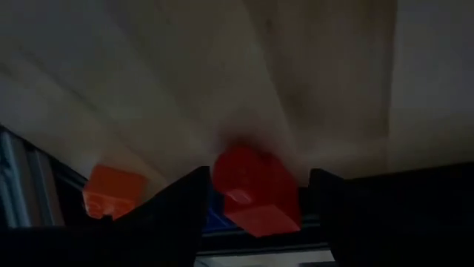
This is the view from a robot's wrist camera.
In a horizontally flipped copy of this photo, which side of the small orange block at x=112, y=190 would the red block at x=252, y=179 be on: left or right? left
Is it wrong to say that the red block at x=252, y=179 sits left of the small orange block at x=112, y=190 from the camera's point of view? yes
